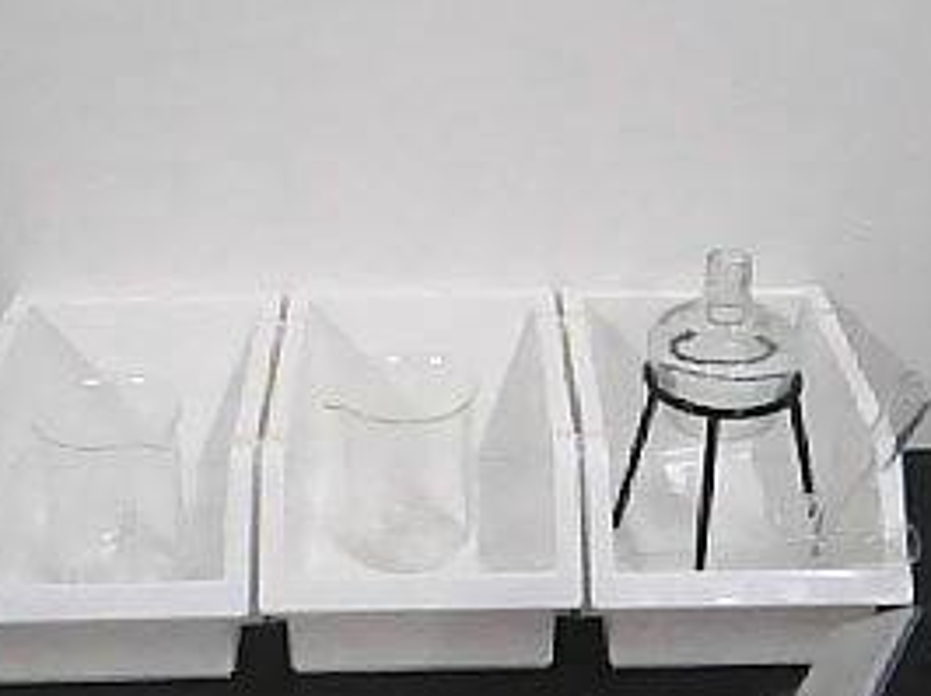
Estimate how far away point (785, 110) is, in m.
0.964
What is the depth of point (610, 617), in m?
0.833
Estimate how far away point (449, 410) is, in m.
1.010
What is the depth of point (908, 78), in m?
0.954
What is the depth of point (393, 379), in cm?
100.8
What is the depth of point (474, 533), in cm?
96.4
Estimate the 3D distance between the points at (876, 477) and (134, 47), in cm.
45.3
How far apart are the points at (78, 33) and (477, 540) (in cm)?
35.1
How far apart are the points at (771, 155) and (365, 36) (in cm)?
23.8
